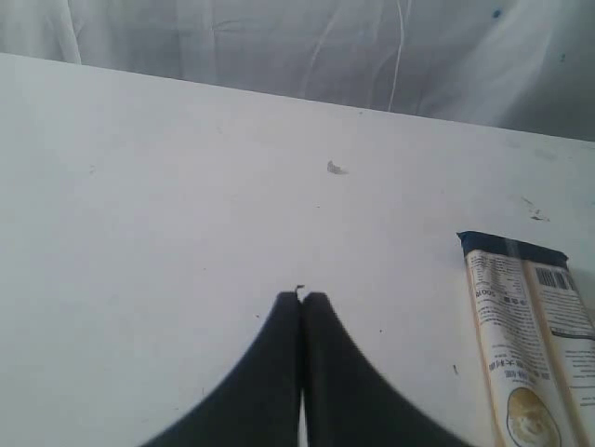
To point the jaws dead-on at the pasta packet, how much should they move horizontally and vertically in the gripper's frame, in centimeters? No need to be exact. The in-plane displacement between the gripper axis and the pasta packet amounts to 16 cm right and 13 cm down.
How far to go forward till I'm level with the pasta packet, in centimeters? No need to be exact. Ignoring sideways offset, the pasta packet is ahead of the fingertips along the gripper's axis by 17 cm.
